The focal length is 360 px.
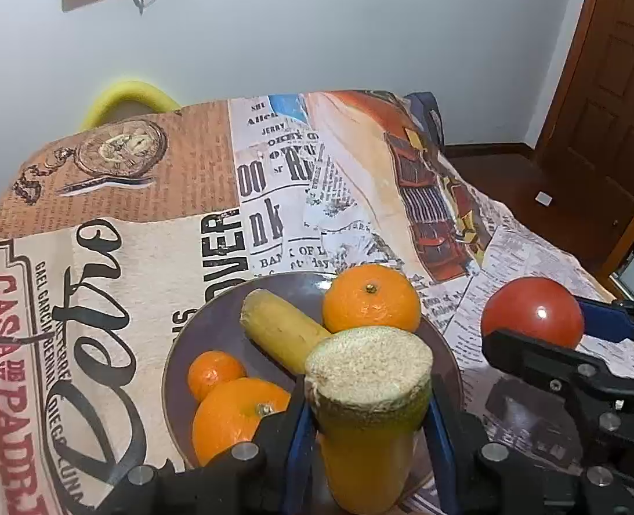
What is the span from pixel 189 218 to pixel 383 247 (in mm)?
199

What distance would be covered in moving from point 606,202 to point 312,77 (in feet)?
5.301

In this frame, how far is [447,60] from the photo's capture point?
134.0 centimetres

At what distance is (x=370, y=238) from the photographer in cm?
33.1

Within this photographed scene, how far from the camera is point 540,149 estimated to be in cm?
178.7

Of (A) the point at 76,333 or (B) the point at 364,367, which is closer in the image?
(B) the point at 364,367

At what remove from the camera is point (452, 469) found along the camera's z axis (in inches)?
2.60

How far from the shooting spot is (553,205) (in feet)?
5.043

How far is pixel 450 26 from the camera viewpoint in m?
1.221

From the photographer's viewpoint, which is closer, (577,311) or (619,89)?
(577,311)

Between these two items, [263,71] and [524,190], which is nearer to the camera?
[263,71]

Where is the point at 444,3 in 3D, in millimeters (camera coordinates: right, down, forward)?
(466, -1072, 1130)

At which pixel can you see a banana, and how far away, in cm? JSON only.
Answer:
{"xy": [285, 331], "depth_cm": 21.8}

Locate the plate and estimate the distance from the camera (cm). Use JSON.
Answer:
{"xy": [196, 337], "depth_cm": 23.3}

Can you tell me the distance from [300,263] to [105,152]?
0.313 m

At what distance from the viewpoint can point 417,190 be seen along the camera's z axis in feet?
1.292

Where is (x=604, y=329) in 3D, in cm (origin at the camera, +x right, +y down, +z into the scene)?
(13.8, 3.2, 12.9)

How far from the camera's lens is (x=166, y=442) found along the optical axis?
18.8cm

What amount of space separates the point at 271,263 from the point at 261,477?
25.4 cm
